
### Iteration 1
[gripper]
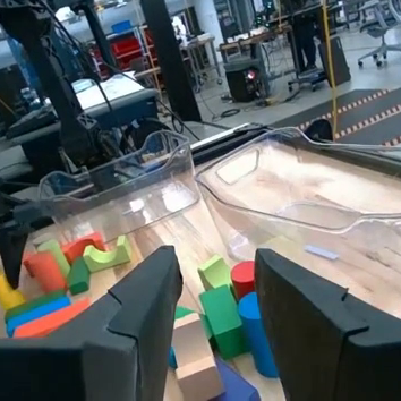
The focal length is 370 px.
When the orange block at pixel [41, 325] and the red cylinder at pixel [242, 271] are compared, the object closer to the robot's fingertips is the red cylinder.

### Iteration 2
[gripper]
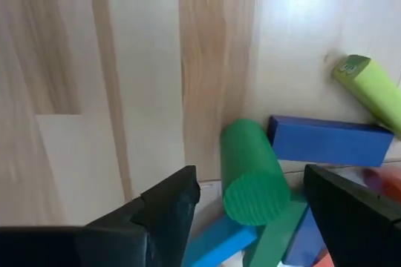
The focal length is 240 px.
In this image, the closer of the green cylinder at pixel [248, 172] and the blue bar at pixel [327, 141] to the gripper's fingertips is the green cylinder.
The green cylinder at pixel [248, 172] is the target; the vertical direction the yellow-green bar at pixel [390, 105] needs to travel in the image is down.
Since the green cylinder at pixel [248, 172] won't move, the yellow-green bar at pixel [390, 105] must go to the left in the image to meet it.

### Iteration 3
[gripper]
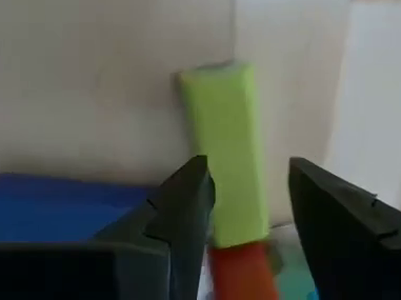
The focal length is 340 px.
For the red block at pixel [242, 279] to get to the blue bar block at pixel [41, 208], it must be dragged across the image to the left.
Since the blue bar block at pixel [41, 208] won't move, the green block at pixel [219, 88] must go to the left in the image to meet it.
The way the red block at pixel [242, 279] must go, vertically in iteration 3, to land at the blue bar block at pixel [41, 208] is up.
